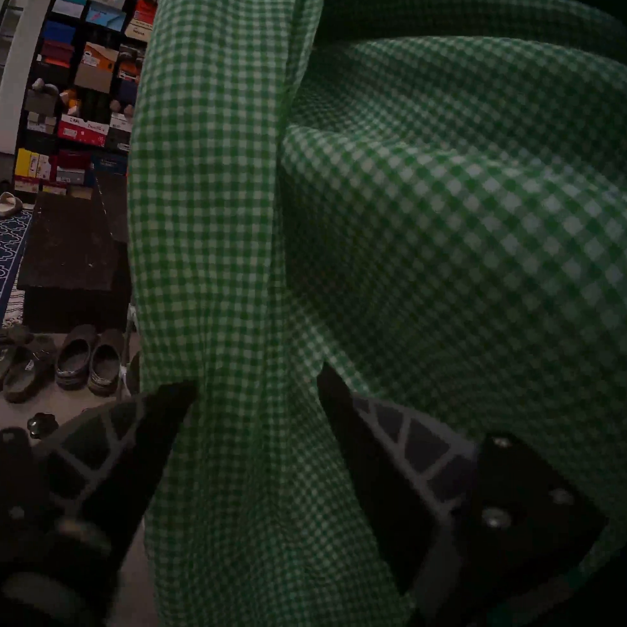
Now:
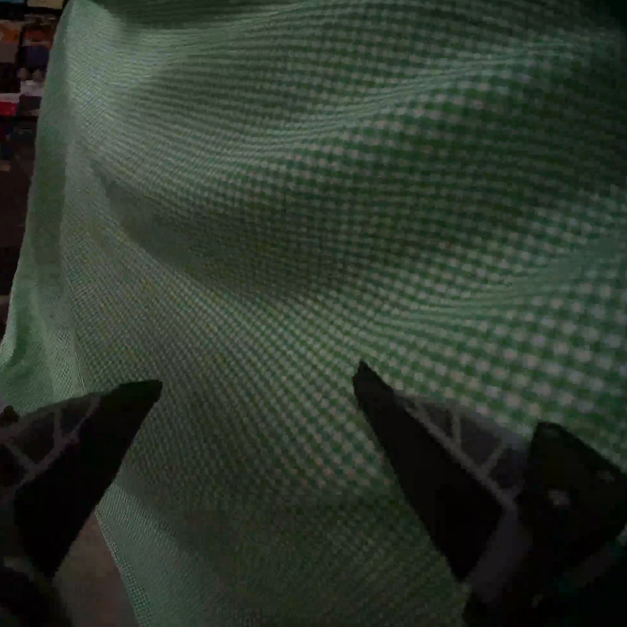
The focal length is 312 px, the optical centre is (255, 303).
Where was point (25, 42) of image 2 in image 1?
[120, 74]
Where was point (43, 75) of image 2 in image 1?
[133, 110]
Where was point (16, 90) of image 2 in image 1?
[106, 121]
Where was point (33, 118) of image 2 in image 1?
[121, 151]
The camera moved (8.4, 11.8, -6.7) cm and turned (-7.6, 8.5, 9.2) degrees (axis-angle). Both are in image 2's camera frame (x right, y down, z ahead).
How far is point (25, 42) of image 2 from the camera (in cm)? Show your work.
Same point in image 1: (120, 74)
Lens distortion: too large to triangulate
Depth ≈ 136.6 cm
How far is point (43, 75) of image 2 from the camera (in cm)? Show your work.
Same point in image 1: (133, 110)
Lens distortion: too large to triangulate
Depth ≈ 155.5 cm
